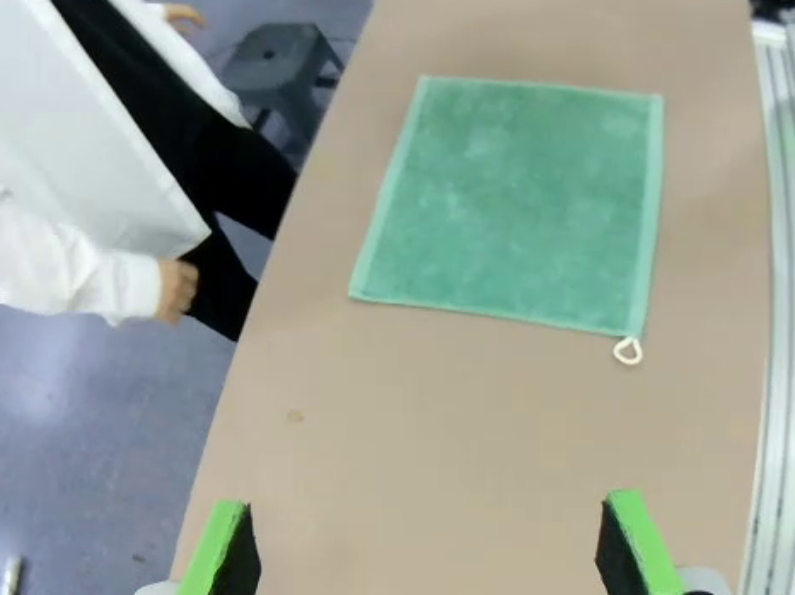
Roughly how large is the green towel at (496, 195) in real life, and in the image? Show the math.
True span ~ 34.0 cm
Endpoints: (384, 180), (657, 218)
Span in the image = sqrt((657 - 384)**2 + (218 - 180)**2) = 276 px
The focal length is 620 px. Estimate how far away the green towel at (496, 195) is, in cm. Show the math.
Depth = focal length * true span / span in the image = 620 * 34.0 / 276 = 76.4 cm
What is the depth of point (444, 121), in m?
0.785
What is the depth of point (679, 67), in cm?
75.4
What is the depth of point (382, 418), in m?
0.658
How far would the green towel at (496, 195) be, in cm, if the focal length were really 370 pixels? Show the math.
Depth = focal length * true span / span in the image = 370 * 34.0 / 276 = 45.6 cm
